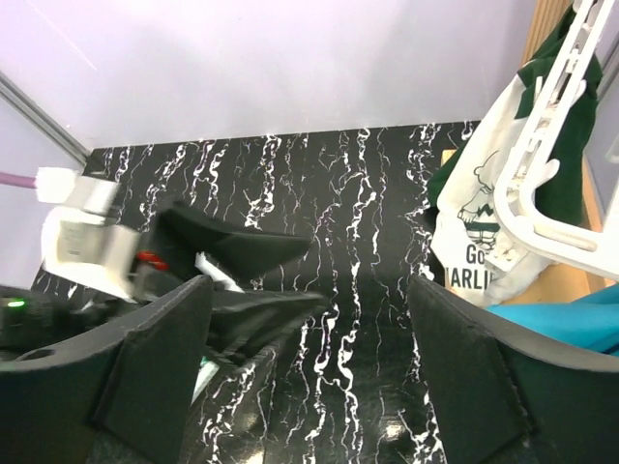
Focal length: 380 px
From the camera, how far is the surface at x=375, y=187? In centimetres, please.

About 77.5 centimetres from the camera.

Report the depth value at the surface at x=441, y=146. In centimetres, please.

Maybe 79.0 centimetres.

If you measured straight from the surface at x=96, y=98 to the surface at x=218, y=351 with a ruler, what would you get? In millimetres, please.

It comes to 815 millimetres.

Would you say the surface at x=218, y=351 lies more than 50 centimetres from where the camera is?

no

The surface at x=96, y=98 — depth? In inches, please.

It's 33.0 inches away.

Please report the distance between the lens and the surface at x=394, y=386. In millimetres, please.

About 594 millimetres from the camera.

